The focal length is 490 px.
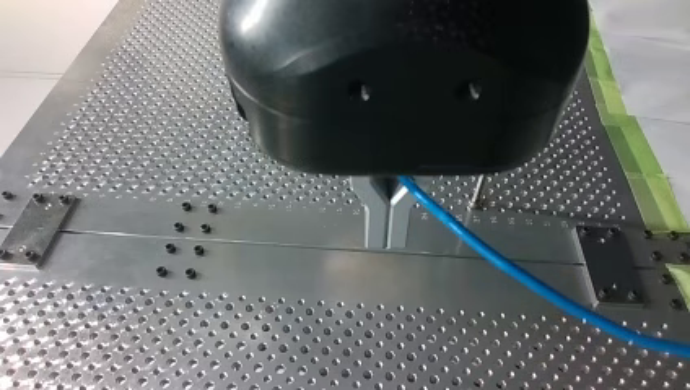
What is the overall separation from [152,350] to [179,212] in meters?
0.169

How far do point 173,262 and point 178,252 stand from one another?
1.3cm

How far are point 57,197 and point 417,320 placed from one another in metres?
0.432

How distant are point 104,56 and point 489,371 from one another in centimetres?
71.6

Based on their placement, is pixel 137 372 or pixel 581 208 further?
pixel 581 208

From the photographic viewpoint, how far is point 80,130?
0.659 m

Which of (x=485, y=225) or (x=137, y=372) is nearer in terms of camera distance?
(x=137, y=372)

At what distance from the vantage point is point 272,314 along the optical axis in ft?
1.600

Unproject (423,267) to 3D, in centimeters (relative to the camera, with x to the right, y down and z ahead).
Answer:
(7.9, 6.1, 52.9)

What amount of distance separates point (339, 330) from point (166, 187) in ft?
0.922

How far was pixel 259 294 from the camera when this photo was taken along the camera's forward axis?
1.648 ft

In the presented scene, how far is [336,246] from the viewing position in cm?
54.4

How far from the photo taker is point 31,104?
5.835 ft

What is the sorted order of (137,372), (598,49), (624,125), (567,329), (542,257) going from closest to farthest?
1. (137,372)
2. (567,329)
3. (542,257)
4. (624,125)
5. (598,49)

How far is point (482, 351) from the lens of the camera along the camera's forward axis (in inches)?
18.44

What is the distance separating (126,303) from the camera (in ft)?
1.616

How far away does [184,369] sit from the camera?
1.475 ft

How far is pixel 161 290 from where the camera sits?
50.4 cm

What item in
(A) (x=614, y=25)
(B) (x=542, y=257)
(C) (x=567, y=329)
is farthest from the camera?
(A) (x=614, y=25)

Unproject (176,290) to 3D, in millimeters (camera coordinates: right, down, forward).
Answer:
(-177, 81, 504)

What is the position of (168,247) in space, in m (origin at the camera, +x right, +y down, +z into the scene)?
(-0.197, 0.041, 0.536)

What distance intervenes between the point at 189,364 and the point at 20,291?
0.654 ft

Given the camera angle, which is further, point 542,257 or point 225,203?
point 225,203
